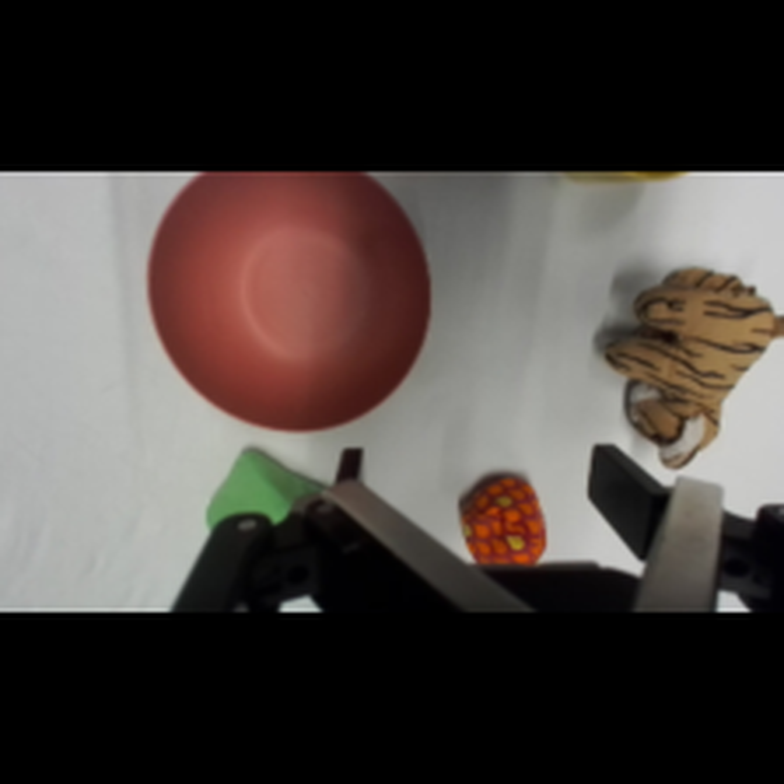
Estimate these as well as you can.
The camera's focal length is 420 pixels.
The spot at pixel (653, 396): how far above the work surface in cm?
About 2.8 cm
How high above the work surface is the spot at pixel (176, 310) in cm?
About 4.5 cm
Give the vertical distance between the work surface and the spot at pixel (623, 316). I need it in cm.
About 0.0 cm
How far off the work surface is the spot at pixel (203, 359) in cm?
About 4.0 cm
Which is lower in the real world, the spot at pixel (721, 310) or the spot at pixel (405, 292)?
The spot at pixel (405, 292)
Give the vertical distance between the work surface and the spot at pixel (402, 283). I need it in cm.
About 2.6 cm
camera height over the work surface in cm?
About 32.8 cm
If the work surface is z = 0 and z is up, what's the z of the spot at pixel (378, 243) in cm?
About 1.6 cm
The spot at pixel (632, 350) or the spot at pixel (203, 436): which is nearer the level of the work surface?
The spot at pixel (203, 436)
